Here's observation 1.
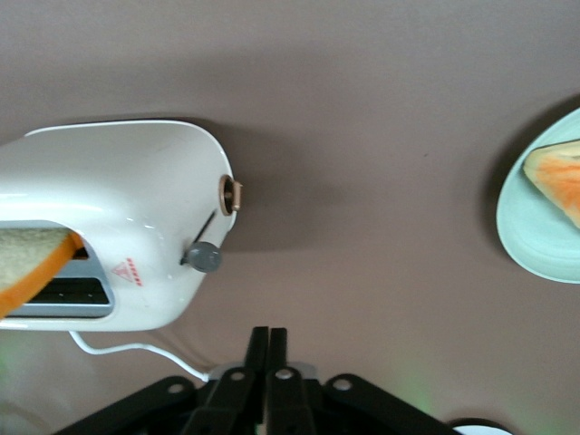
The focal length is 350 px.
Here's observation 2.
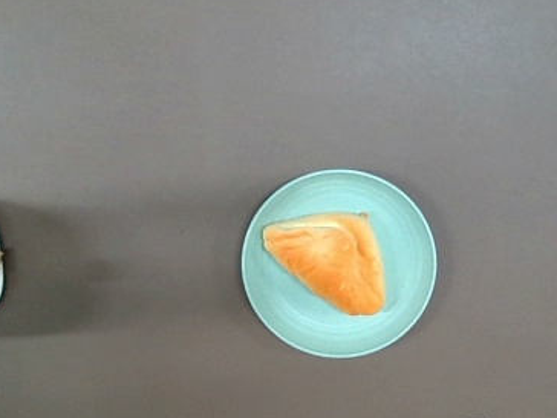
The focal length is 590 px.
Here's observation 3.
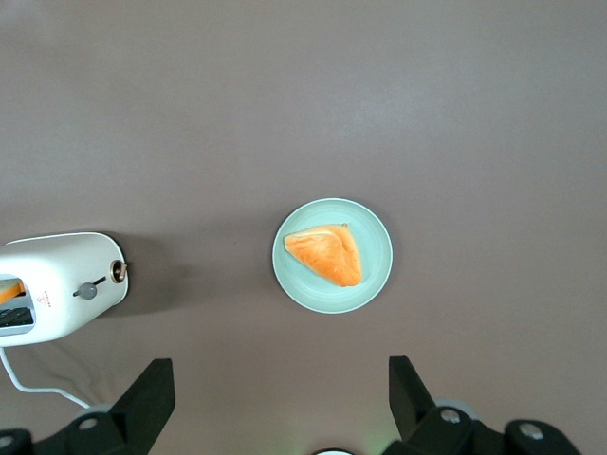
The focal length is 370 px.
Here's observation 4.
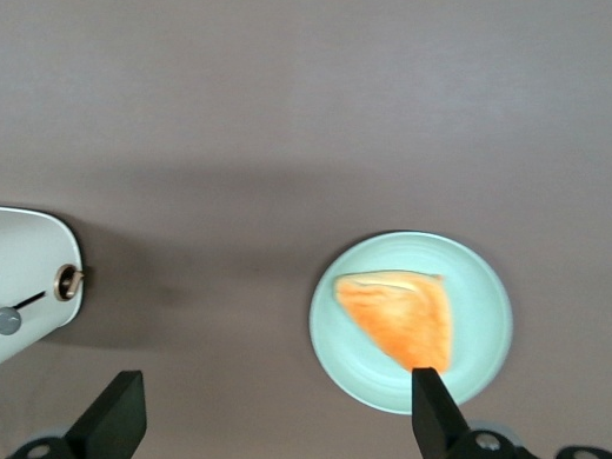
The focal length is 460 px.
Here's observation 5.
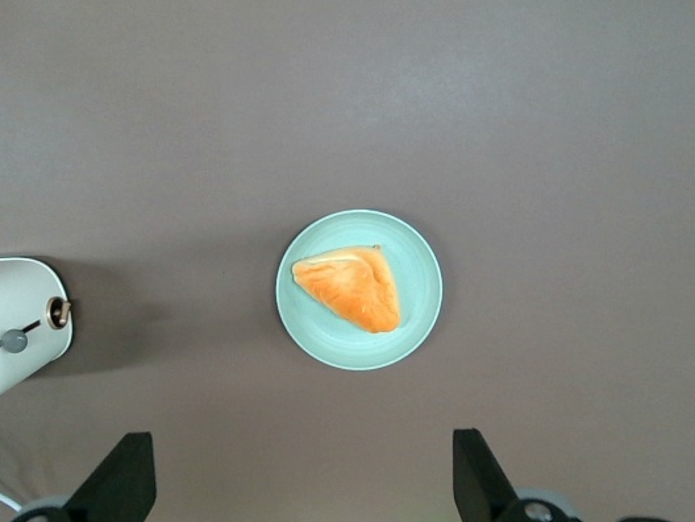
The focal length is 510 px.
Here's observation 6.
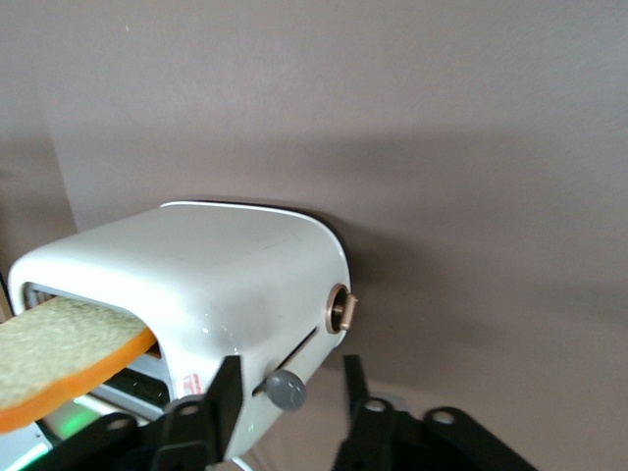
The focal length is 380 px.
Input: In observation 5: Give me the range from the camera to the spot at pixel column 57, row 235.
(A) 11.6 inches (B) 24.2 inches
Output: B
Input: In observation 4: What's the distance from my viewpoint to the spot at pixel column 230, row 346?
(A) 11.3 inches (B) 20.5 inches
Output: B
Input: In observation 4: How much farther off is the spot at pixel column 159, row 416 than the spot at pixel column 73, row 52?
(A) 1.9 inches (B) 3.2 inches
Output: B
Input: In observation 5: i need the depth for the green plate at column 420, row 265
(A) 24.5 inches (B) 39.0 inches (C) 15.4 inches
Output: A
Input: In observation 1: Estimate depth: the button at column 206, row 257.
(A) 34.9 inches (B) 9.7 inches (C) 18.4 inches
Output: B
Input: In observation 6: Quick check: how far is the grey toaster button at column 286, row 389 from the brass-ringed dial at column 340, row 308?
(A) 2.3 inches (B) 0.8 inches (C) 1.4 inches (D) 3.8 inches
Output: D
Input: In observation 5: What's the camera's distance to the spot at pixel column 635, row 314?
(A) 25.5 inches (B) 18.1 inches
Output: A
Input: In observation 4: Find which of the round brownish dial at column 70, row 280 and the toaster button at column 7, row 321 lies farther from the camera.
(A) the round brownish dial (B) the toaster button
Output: A
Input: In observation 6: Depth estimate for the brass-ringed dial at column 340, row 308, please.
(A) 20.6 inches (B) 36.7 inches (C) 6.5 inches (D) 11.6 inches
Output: D
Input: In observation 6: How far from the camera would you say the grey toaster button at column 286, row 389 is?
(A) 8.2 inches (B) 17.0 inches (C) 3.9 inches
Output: A
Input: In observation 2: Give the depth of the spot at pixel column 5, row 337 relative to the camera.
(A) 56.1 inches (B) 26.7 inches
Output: B
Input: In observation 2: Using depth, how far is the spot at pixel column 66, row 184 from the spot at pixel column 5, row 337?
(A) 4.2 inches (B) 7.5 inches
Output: B
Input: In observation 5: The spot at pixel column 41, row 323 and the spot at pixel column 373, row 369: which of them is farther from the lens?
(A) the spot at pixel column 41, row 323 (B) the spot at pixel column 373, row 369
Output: B
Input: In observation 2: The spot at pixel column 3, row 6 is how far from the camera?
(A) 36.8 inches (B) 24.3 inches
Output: B
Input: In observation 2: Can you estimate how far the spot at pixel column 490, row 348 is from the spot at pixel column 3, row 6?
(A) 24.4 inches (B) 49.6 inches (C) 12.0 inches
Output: A
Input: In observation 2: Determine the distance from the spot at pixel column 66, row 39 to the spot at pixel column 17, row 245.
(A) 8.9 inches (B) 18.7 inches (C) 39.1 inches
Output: A
